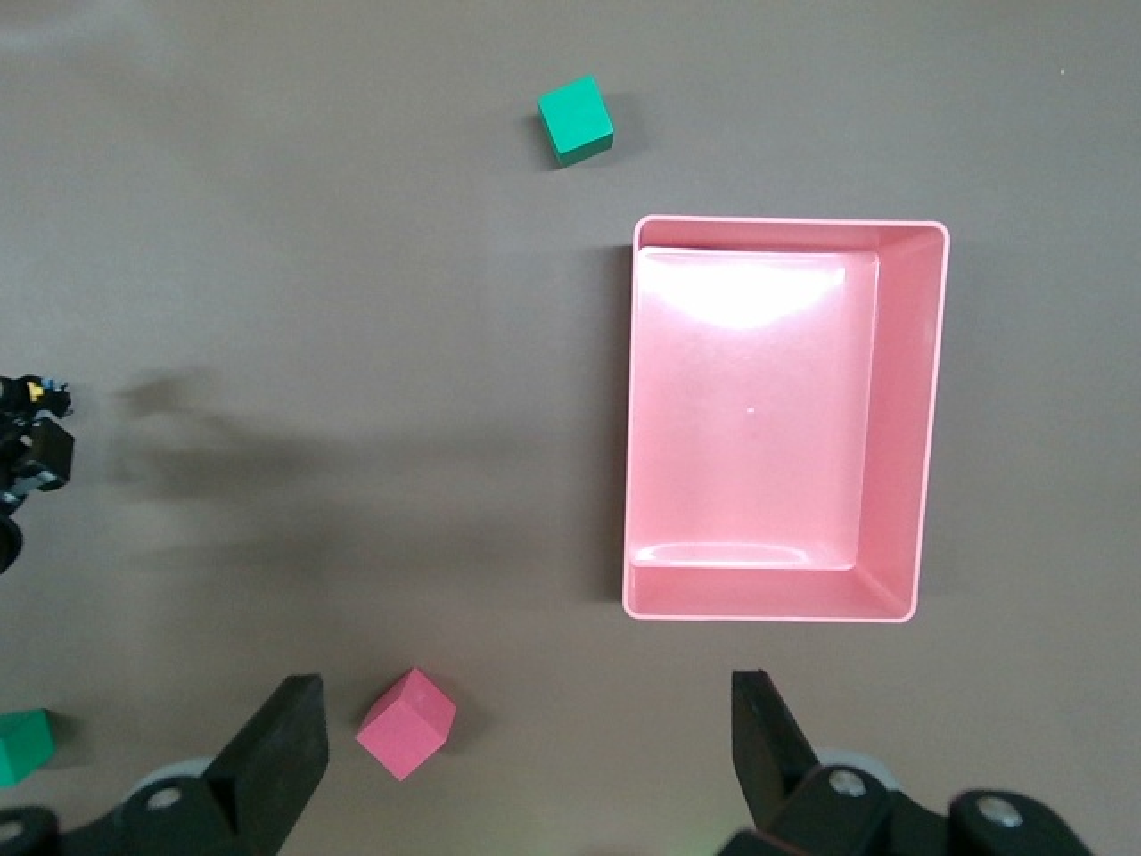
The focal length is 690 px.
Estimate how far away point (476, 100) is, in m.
0.606
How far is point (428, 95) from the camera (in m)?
0.606
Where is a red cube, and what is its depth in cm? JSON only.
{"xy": [407, 723], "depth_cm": 62.3}
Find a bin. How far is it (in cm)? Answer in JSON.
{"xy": [927, 411], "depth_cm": 55.2}
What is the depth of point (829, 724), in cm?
68.8
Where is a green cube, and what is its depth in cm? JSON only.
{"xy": [574, 122], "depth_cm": 56.7}
